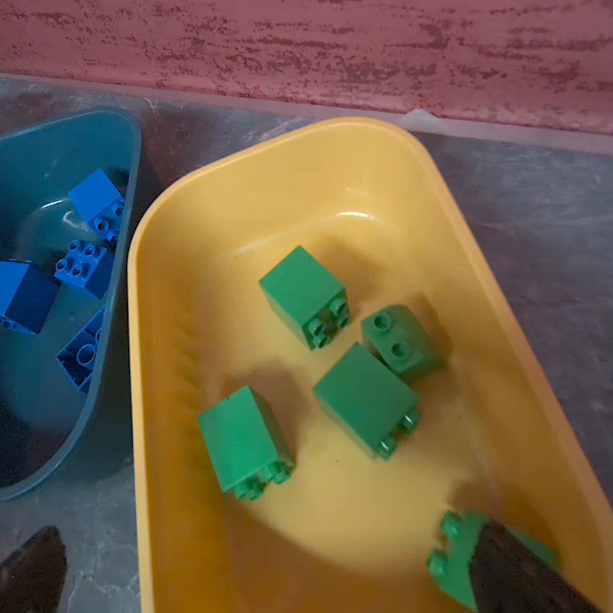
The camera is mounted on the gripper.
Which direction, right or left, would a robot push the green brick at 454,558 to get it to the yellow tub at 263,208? left
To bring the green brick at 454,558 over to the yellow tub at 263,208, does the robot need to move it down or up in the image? up
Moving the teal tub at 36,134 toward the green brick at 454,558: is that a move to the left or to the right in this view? right
